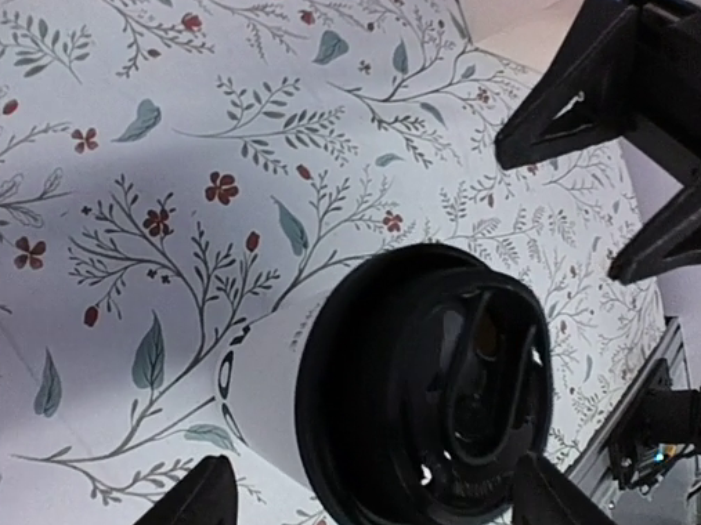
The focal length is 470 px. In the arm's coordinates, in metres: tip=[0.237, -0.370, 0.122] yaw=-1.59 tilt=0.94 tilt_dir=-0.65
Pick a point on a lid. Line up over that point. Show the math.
Lid: at (422, 416)
Spot straight below the gripper: (354, 475)
Gap right in the picture ~ 0.013 m
Gap up in the picture ~ 0.014 m
Picture right, in the arm's axes = (cos(yaw), sin(yaw)) = (cos(-1.59), sin(-1.59)) = (-0.019, -1.000)
Picture up, in the arm's axes = (-sin(yaw), cos(yaw)) = (1.000, -0.019)
Move = gap right * picture right + gap up * picture up = 0.013 * (-0.019, -1.000) + 0.014 * (1.000, -0.019) = (0.014, -0.013) m
New position = tip + move = (0.237, -0.370) + (0.014, -0.013) = (0.251, -0.383) m
Distance to move = sqrt(0.014**2 + (-0.013)**2) = 0.019 m
Lined up already (within 0.02 m)? 0.019 < 0.02, so yes
